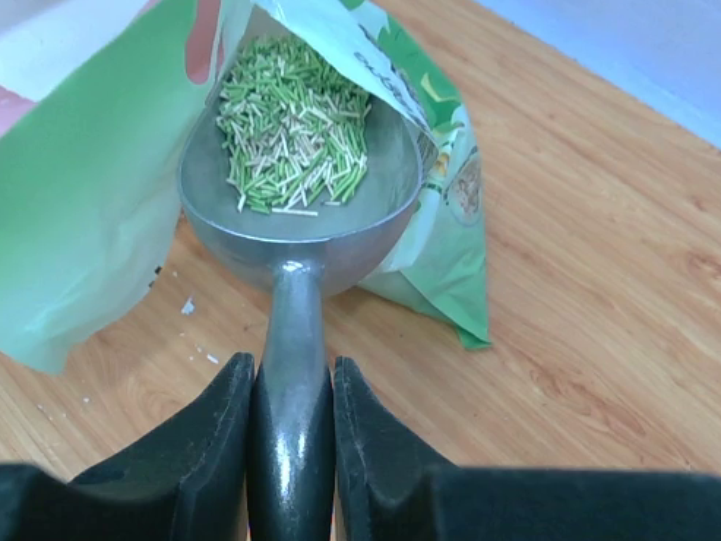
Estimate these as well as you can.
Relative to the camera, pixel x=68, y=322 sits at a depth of 204 mm.
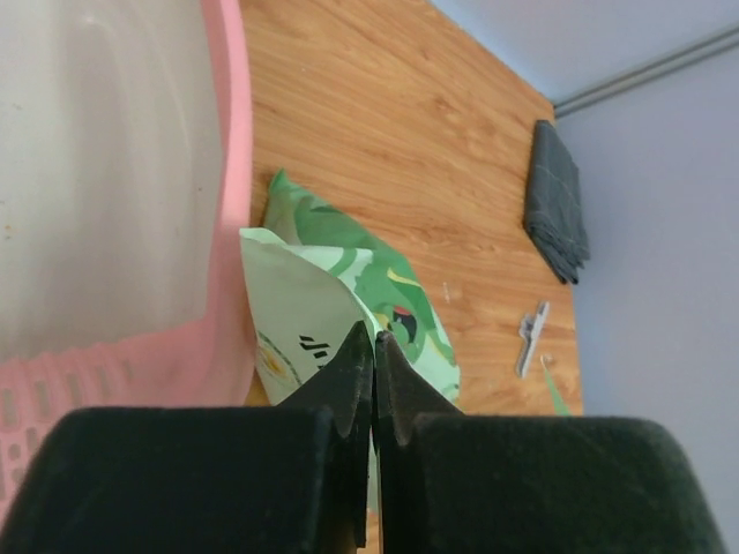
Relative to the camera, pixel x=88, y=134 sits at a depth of 304 mm.
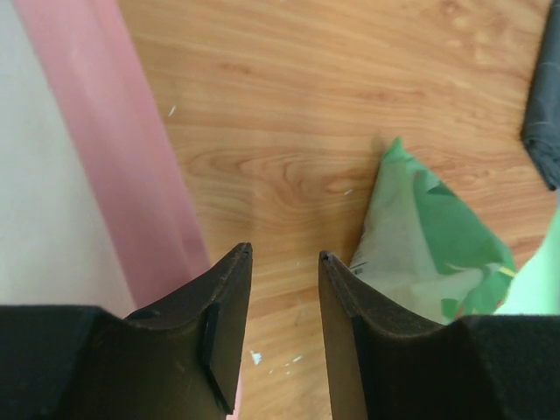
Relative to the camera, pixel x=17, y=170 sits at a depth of 172 mm.
